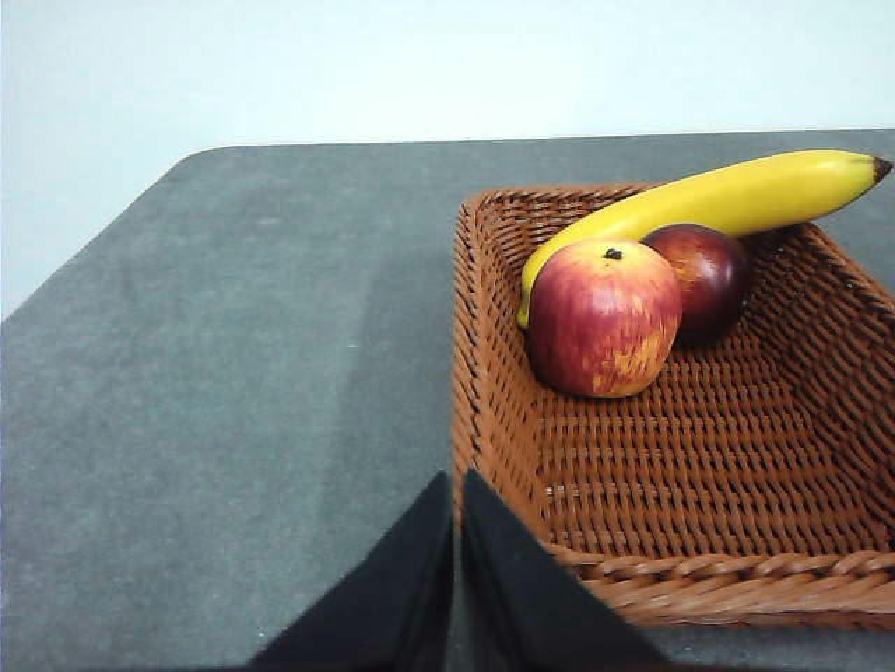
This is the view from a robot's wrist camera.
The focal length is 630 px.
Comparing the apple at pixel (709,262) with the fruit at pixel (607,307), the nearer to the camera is the fruit.
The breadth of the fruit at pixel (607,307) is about 66 millimetres.
